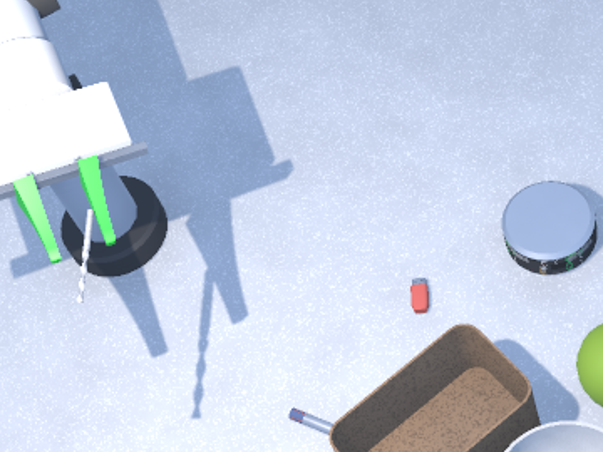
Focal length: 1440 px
From the viewpoint of this photo, the bin at 434,431 is 125cm away.
The bin at 434,431 lies at a distance from the can at 550,228 of about 21cm.
From the camera's viewpoint, the closer of the surface at 422,432 and the surface at 332,20 is the surface at 422,432.
Out of the surface at 441,357 and the surface at 22,77, the one further from the camera is the surface at 441,357.
The camera sees the can at 550,228 at a depth of 129cm.
The camera is separated from the surface at 4,312 by 143cm.
